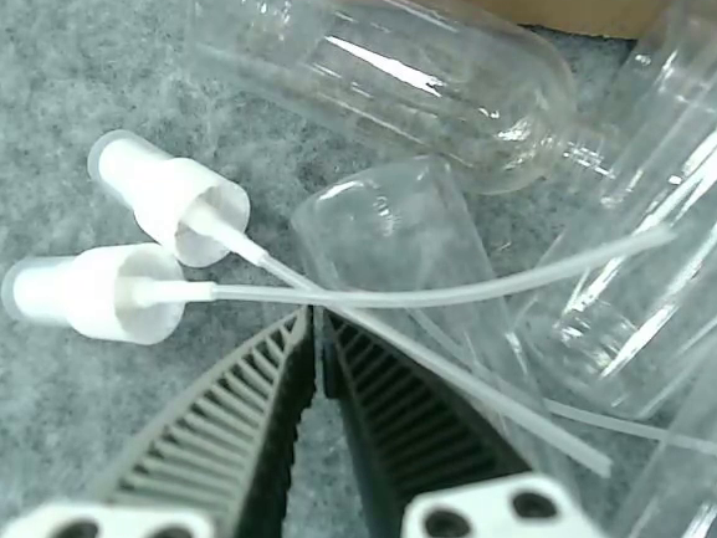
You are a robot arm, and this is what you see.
What's the range from the camera to the spot at (x=574, y=108)? A rough figure will do.
About 17 cm.
If I'm looking through this camera, how far away is the longer bottle @ (x=385, y=67)? A rough figure will do.
Somewhere near 17 cm.
is the spot at (x=343, y=240) closer than 9 cm to the camera
Answer yes or no.
No
So how far away from us is the spot at (x=250, y=128) in this picture? A rough figure will do.
Approximately 18 cm.
Camera-to-spot at (x=421, y=68) range? A rough figure will do.
It's roughly 17 cm from the lens.
